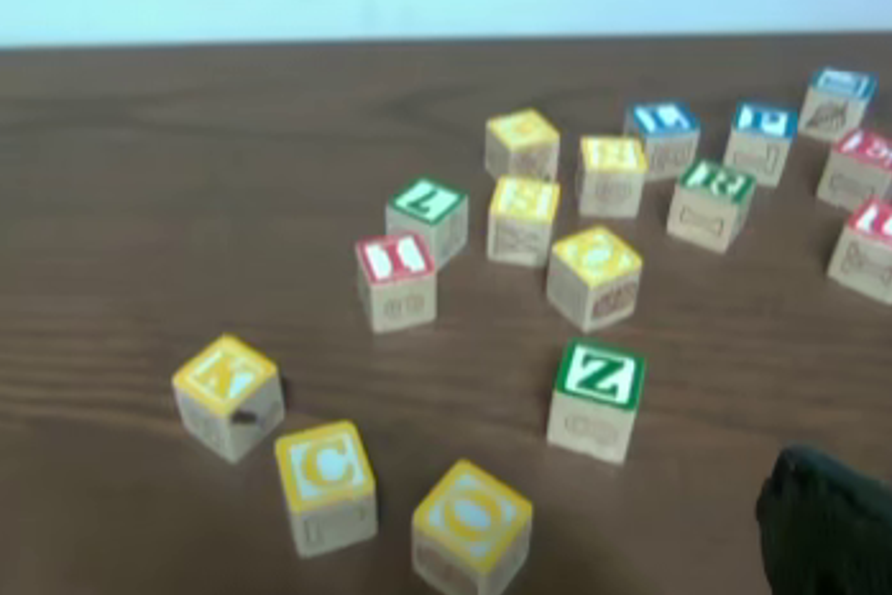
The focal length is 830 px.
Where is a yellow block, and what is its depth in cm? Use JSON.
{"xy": [476, 512], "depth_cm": 26.8}
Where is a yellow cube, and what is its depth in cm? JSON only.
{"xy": [328, 476], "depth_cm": 28.1}
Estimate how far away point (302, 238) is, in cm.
42.9
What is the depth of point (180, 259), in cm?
42.2
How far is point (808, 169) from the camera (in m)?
0.451
